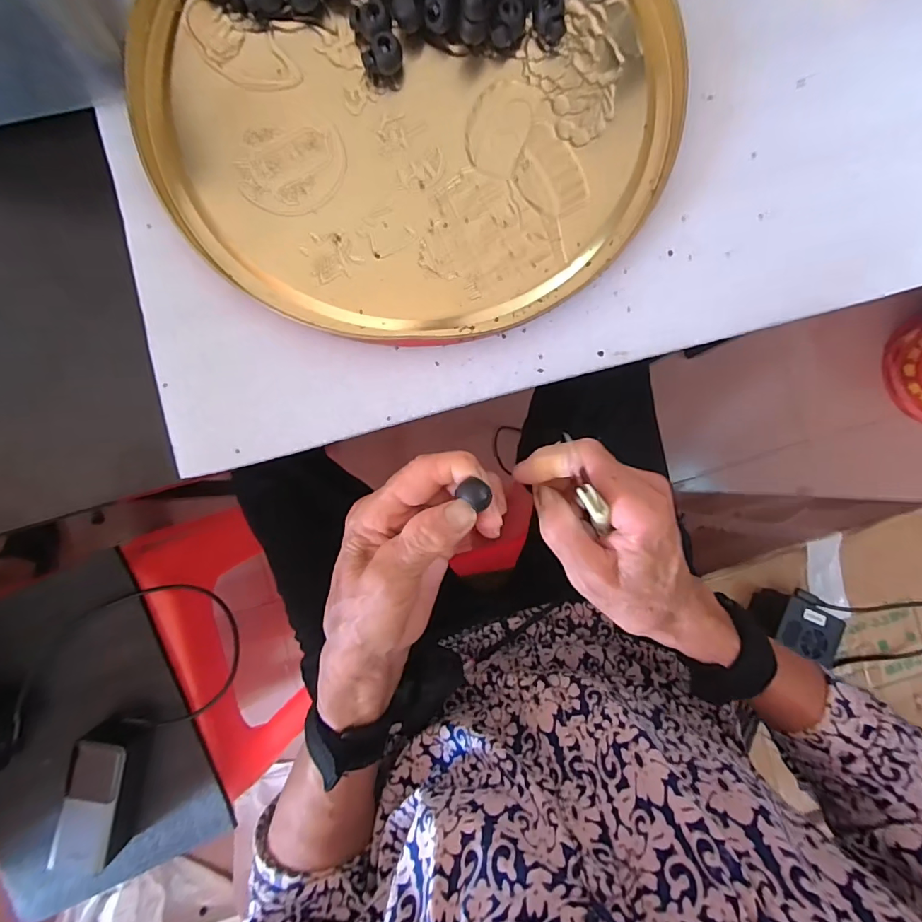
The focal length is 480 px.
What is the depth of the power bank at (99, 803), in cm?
47.1
